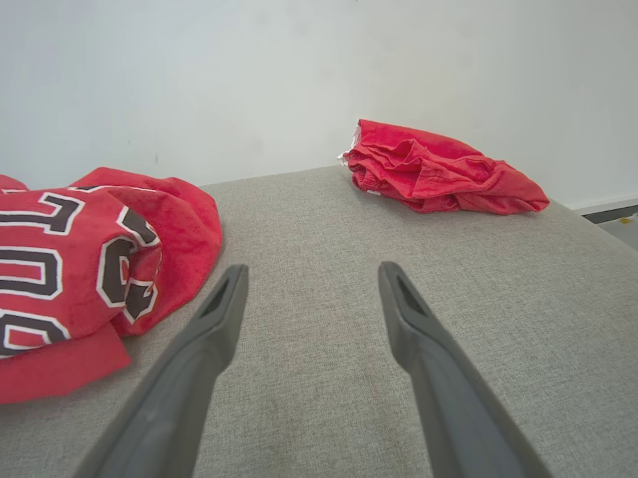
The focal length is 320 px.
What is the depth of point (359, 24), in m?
0.509
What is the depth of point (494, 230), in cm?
28.5
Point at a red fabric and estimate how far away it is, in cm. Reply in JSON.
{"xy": [411, 164], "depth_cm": 28.3}
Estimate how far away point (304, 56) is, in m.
0.521
